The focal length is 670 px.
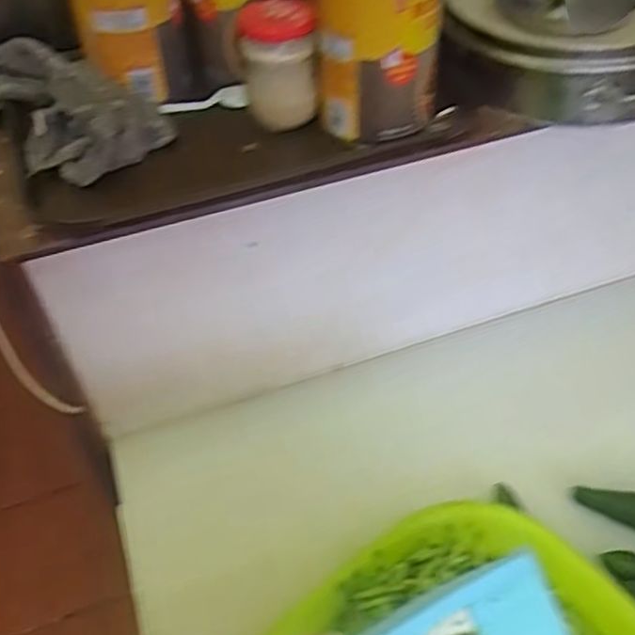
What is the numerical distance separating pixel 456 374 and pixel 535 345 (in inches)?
4.37

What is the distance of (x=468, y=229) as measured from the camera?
2.357 ft

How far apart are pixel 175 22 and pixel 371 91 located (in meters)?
0.202

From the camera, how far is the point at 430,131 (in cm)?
59.0

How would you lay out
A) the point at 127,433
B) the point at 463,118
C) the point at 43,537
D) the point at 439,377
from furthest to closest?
the point at 43,537 > the point at 439,377 > the point at 127,433 > the point at 463,118

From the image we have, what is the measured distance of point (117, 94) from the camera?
60.5cm

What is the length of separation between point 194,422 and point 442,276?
0.336 meters

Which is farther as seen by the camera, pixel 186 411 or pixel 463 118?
pixel 186 411

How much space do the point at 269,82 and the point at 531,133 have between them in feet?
0.783

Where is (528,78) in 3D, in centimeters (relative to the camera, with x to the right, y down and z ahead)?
(18.1, -20.5, 57.7)

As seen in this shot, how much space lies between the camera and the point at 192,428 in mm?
802

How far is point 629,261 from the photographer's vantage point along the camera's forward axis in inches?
34.71

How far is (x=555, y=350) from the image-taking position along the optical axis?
0.894 meters

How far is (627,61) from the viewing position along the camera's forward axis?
0.550m

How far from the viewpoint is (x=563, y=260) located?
2.721 ft

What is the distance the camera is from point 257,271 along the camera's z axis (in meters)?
0.663

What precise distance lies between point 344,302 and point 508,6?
0.337 metres

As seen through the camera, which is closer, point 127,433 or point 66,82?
point 66,82

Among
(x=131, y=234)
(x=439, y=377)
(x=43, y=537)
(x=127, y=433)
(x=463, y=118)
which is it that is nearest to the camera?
(x=131, y=234)

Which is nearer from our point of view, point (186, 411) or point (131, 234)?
point (131, 234)

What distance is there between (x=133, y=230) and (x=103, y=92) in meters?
0.157

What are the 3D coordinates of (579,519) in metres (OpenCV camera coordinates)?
(0.264, 0.204, 0.695)

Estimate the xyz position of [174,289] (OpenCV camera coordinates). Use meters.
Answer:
(-0.137, -0.027, 0.643)
